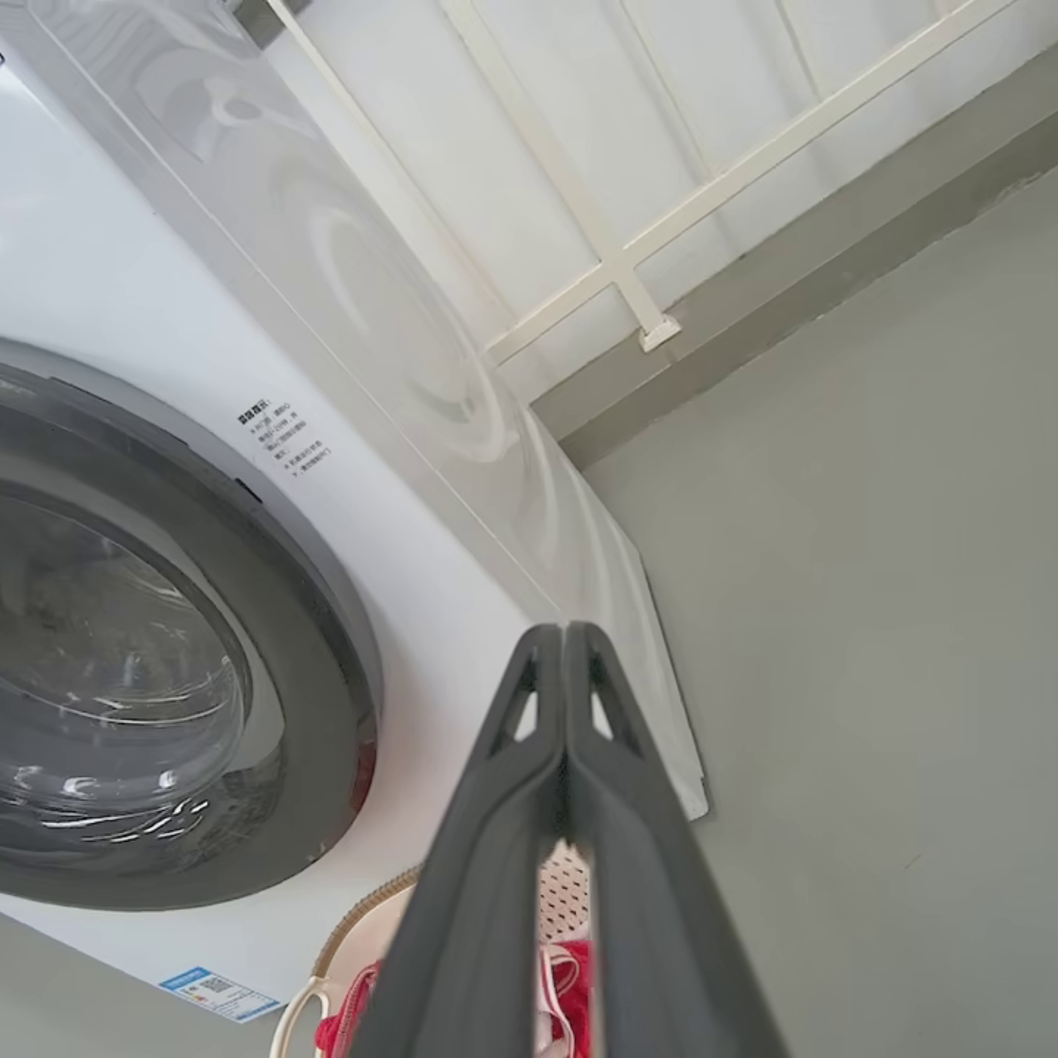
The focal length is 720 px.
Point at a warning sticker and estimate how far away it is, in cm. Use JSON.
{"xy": [224, 997], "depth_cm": 73.9}
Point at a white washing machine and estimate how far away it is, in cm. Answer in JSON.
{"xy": [106, 523], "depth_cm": 42.2}
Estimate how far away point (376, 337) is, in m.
0.527
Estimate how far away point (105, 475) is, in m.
0.392
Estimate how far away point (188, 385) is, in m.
0.401
